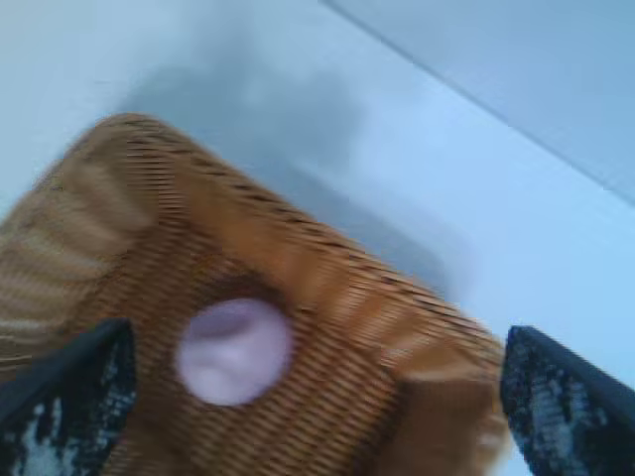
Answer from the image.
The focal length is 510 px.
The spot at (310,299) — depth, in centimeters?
31.8
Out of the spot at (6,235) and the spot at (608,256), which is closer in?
spot at (6,235)
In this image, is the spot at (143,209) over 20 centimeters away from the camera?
Yes
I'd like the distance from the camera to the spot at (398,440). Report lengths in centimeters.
30.3
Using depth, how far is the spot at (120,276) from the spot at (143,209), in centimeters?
4.6
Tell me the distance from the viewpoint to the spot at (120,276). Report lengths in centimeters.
33.5
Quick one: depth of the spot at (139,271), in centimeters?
33.5
